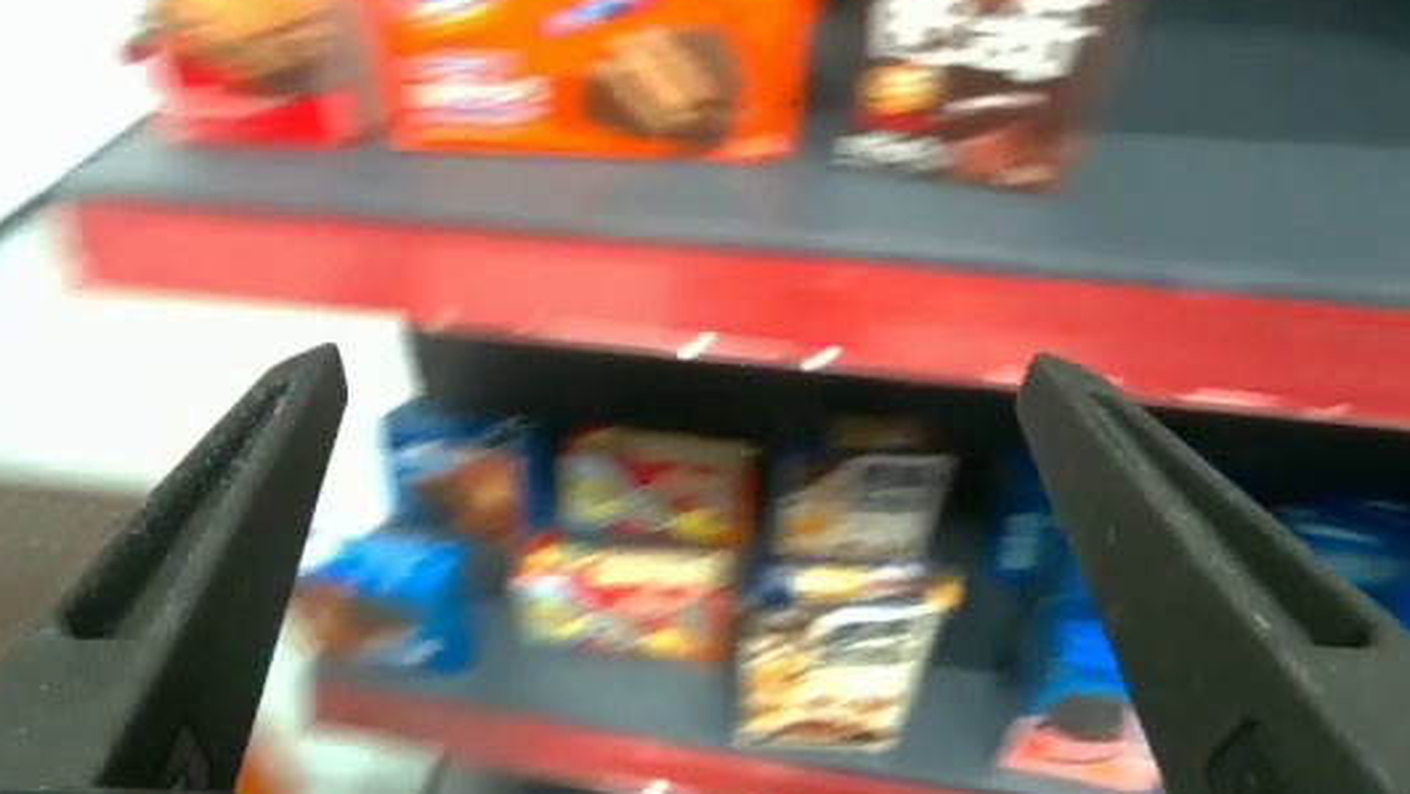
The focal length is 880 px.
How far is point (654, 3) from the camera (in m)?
0.349
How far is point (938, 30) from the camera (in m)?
0.337
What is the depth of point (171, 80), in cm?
39.4
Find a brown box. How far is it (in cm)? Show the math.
Pixel: (999, 14)
Edges: (863, 34), (1107, 67)
Apparent span = √((1107 − 863)² + (67 − 34)²) = 246 px
True span ≈ 9.1 cm
Distance from the camera = focal length × true span ÷ apparent span = 880 × 9.1 ÷ 246 = 32.6 cm
